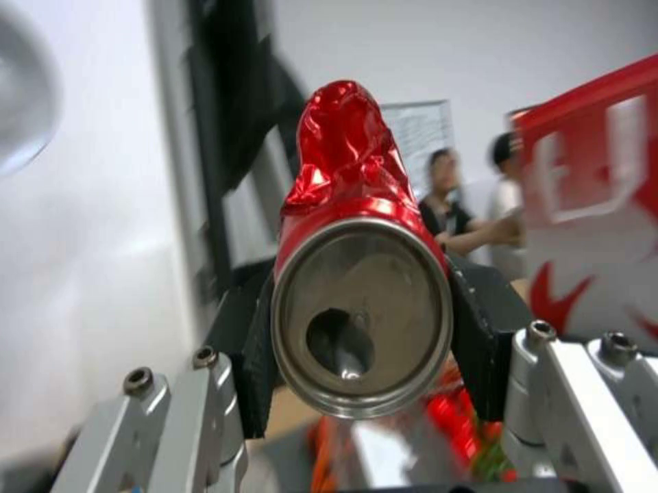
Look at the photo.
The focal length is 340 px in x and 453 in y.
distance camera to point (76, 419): 576 millimeters.
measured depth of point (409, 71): 2894 millimeters.
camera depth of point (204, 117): 762 millimeters.
